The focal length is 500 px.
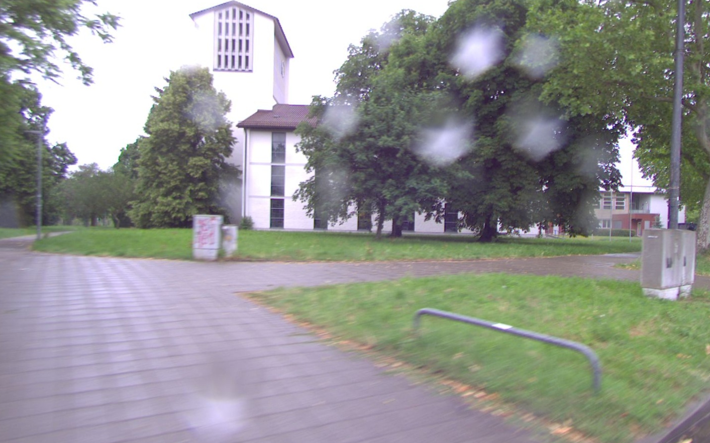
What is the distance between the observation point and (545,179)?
26747 mm

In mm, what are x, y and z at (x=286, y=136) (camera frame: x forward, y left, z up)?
(46861, 6351, 7611)

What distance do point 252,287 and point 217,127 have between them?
44156 mm

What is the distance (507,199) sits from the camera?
2404 centimetres

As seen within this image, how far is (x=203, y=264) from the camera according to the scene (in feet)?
36.3

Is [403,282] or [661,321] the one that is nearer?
[661,321]

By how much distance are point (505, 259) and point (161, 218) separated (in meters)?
36.6

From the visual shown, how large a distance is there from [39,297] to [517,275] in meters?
8.29

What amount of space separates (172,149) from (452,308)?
45.5 m

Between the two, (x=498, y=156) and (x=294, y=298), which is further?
(x=498, y=156)

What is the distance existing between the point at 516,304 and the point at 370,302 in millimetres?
2230

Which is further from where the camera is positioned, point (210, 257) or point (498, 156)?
point (498, 156)

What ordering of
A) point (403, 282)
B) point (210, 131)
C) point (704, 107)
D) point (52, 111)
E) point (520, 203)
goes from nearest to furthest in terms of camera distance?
point (403, 282)
point (704, 107)
point (520, 203)
point (210, 131)
point (52, 111)

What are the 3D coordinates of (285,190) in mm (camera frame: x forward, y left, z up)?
(46866, 6399, 2738)

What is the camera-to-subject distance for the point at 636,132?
2484 centimetres

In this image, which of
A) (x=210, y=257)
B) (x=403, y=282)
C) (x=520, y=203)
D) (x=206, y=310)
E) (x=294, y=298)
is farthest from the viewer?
(x=520, y=203)

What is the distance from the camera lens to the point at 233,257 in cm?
1280

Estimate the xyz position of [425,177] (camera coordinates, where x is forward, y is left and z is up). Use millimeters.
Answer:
(20235, -2886, 1718)

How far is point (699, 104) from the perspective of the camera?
18.8 metres

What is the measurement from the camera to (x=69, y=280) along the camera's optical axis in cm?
794

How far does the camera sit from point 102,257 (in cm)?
1265

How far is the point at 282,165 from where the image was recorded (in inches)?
1853

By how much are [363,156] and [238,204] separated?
36977mm
